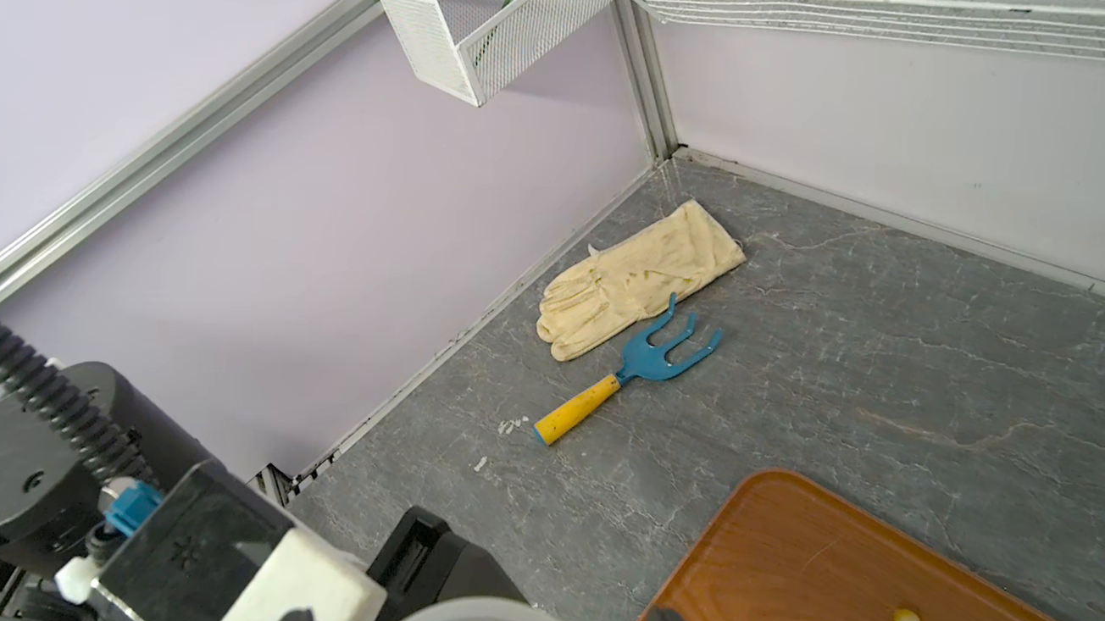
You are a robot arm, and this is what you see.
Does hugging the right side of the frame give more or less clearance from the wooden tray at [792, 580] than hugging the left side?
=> less
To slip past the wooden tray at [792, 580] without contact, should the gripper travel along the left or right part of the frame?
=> left
